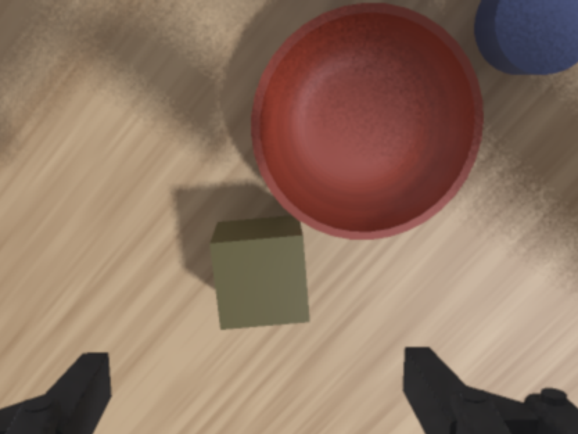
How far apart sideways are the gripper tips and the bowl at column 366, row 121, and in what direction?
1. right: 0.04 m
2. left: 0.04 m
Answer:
1. right: 0.04 m
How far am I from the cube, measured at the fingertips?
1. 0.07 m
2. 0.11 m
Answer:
1. 0.07 m
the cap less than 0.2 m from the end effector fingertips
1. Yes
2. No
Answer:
1. Yes
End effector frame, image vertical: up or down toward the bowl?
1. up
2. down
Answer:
1. up
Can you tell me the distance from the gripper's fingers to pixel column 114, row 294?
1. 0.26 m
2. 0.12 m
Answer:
2. 0.12 m
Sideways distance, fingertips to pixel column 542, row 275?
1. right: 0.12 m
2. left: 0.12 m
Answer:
1. right: 0.12 m
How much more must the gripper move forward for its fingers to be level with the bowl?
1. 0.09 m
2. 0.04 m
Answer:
1. 0.09 m
